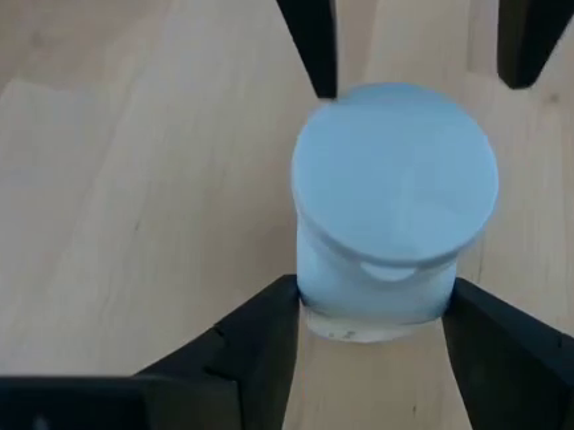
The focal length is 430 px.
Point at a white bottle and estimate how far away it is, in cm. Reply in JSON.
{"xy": [395, 183], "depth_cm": 7.9}
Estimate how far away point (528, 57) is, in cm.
7.9
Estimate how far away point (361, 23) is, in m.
0.202
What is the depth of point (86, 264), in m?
0.149
